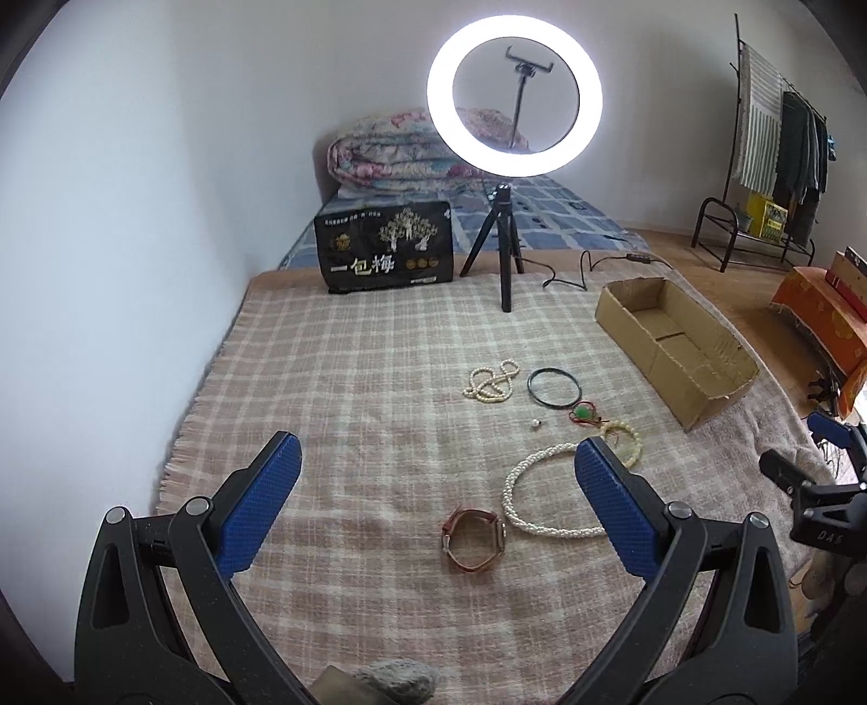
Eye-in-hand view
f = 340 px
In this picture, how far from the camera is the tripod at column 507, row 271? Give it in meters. The tripod at column 507, row 271 sits about 0.528 meters away.
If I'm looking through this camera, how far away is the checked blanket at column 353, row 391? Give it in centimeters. The depth is 40.3 centimeters.
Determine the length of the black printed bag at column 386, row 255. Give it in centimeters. Around 23.6 centimeters long.
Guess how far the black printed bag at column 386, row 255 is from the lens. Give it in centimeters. Its depth is about 55.9 centimeters.
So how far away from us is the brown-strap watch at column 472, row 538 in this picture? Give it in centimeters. I'd estimate 26.5 centimeters.
